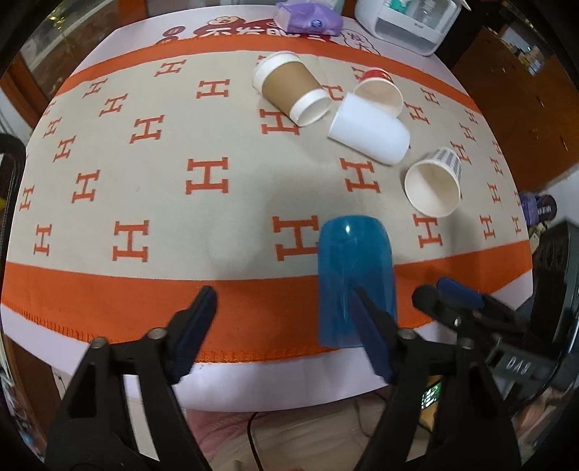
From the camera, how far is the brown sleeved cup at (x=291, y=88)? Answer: It's 21.9 cm away.
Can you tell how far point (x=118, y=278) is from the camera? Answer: Depth: 18.1 cm.
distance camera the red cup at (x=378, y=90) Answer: Somewhere near 24.1 cm.
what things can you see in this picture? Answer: there are several cups, a purple pack, a white appliance, a covered table and a black robot gripper.
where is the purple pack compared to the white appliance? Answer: the purple pack is to the left of the white appliance, at the far edge of the table.
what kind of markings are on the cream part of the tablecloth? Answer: reddish h-like symbols
